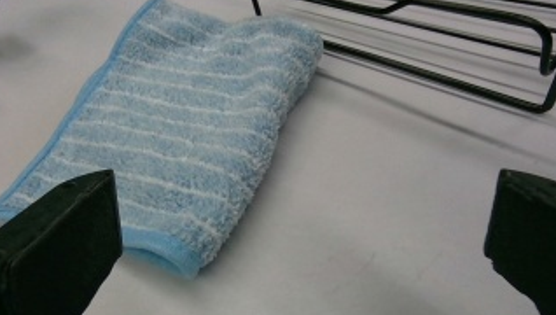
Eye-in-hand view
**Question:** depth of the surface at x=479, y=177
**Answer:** 16.8 centimeters

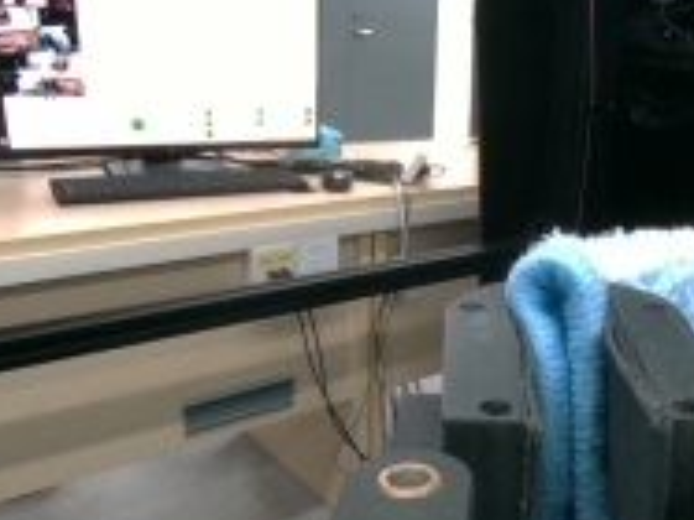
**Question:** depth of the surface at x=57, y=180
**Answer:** 149.5 centimeters

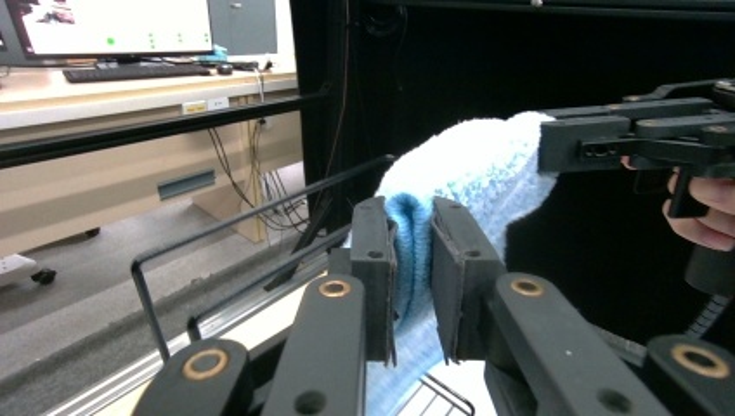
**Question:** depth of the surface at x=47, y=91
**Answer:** 105.4 centimeters

